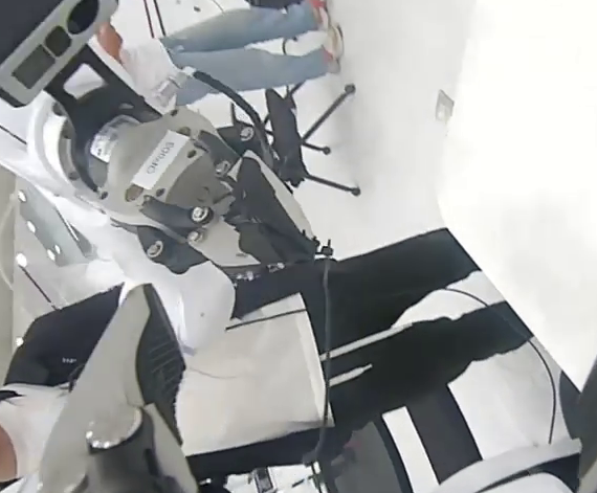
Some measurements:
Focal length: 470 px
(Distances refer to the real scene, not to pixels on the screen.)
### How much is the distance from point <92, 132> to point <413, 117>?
190.3 centimetres

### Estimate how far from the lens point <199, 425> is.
87.9 centimetres

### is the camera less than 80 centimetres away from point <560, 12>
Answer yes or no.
Yes

